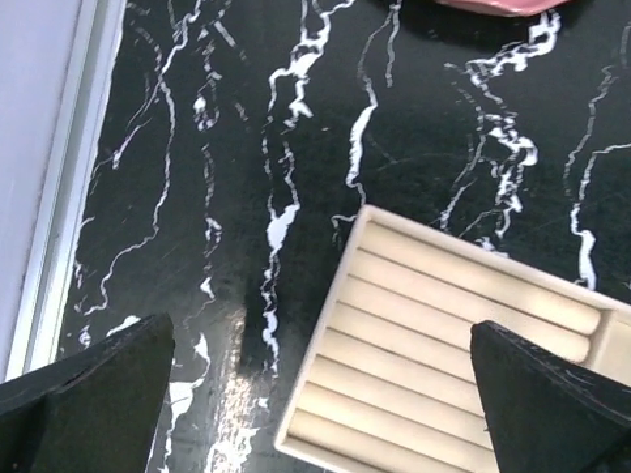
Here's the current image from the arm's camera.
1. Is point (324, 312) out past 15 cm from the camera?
Yes
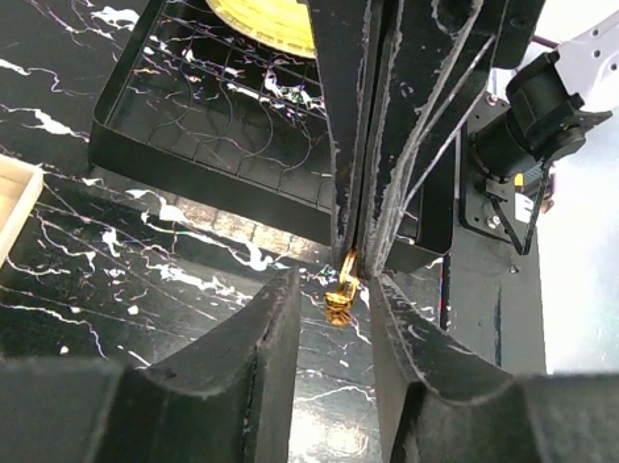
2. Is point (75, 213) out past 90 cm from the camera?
No
